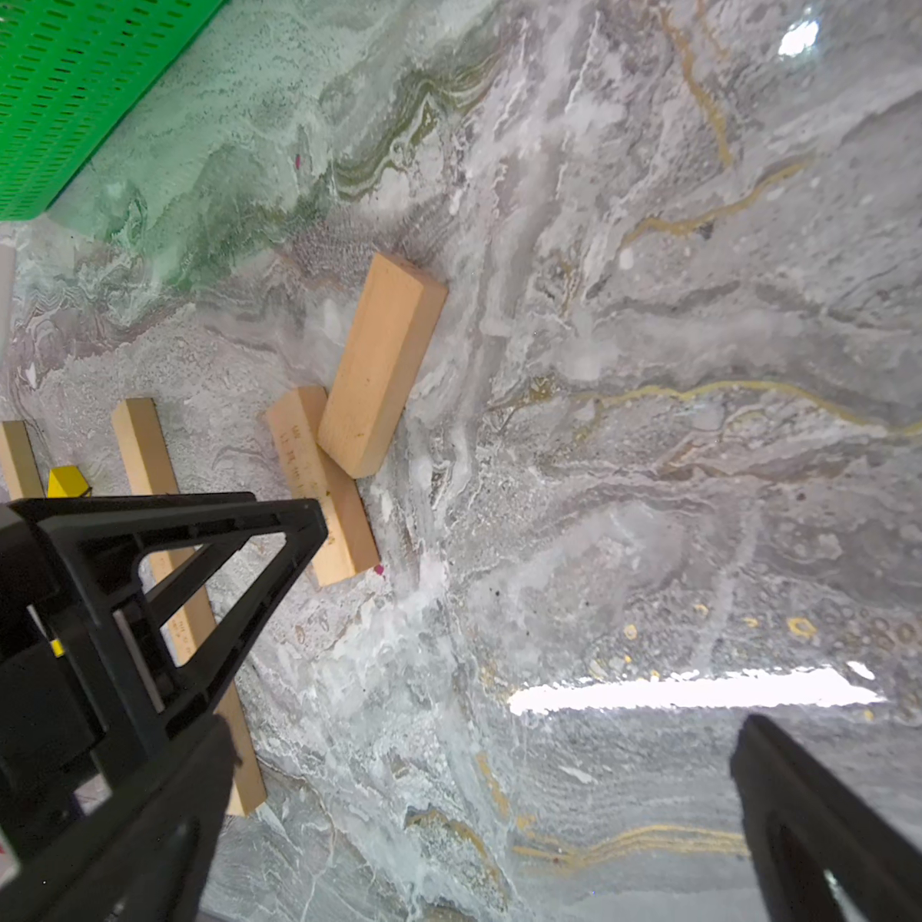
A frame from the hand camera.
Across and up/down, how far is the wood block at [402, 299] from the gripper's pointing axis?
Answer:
26 millimeters to the left, 53 millimeters up
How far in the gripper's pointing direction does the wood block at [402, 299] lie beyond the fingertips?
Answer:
114 millimeters
